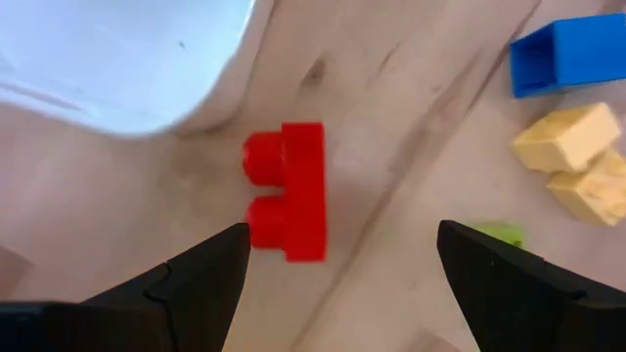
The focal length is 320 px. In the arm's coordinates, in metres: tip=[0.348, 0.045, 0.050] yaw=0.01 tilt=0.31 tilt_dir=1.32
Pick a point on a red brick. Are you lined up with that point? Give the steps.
Red brick: at (289, 203)
Going straight down, the gripper lands at: (332, 218)
Gap right in the image ≈ -0.020 m
Gap up in the image ≈ 0.006 m
Image right, in the arm's axes = (cos(yaw), sin(yaw)) = (cos(0.01), sin(0.01)) = (1.000, 0.010)
Image up, in the arm's axes = (-sin(yaw), cos(yaw)) = (-0.010, 1.000)
Move = gap right × image right + gap up × image up = -0.020 × (1.000, 0.010) + 0.006 × (-0.010, 1.000) = (-0.020, 0.006) m
Target = tip + move = (0.348, 0.045) + (-0.020, 0.006) = (0.328, 0.051) m
Distance to move = √((-0.020)² + 0.006²) = 0.021 m
Lined up (within 0.02 m)? 0.021 ≥ 0.02, so no
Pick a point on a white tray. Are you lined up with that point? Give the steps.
White tray: at (116, 59)
Going straight down, the gripper lands at: (332, 218)
Gap right in the image ≈ -0.106 m
Gap up in the image ≈ 0.077 m
Image right, in the arm's axes = (cos(yaw), sin(yaw)) = (cos(0.01), sin(0.01)) = (1.000, 0.010)
Image up, in the arm's axes = (-sin(yaw), cos(yaw)) = (-0.010, 1.000)
Move = gap right × image right + gap up × image up = -0.106 × (1.000, 0.010) + 0.077 × (-0.010, 1.000) = (-0.107, 0.076) m
Target = tip + move = (0.348, 0.045) + (-0.107, 0.076) = (0.241, 0.121) m
Distance to move = √((-0.107)² + 0.076²) = 0.131 m
Lined up (within 0.02 m)? 0.131 ≥ 0.02, so no
